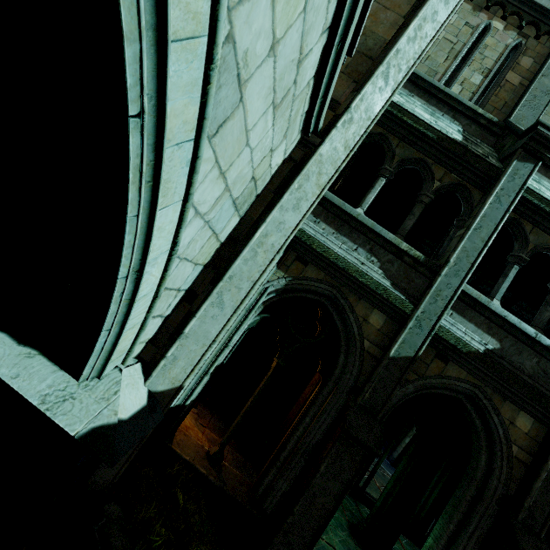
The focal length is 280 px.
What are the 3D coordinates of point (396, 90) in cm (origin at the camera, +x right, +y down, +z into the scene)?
(196, -300, 450)

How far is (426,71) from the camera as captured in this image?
7390 millimetres

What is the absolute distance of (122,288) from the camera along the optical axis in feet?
8.31

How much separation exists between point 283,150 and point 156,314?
8.96ft

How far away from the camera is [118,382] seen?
10.4 feet

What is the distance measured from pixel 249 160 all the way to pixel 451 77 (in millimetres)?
11815

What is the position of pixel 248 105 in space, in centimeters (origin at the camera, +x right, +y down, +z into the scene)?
(-22, -140, 229)

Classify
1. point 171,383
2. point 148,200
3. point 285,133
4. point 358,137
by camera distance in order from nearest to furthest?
1. point 148,200
2. point 285,133
3. point 171,383
4. point 358,137

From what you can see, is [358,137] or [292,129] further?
[358,137]

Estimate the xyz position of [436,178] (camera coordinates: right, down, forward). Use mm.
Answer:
(3343, -2013, 5769)

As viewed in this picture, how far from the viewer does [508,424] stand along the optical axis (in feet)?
16.8

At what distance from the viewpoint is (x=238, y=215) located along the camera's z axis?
387 centimetres

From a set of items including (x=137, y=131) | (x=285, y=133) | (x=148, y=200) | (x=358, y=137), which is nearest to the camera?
(x=137, y=131)

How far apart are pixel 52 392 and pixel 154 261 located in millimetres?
1762

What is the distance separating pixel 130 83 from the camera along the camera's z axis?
1.40 m

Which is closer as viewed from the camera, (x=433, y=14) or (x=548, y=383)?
(x=433, y=14)

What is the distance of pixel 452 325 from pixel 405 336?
99 centimetres

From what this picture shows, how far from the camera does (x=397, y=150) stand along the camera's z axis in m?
5.84

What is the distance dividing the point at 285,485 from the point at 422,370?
10.7ft

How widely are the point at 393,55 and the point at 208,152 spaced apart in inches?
155

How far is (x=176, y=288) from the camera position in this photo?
11.5ft

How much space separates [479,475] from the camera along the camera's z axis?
5.23 m

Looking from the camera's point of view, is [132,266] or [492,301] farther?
[492,301]
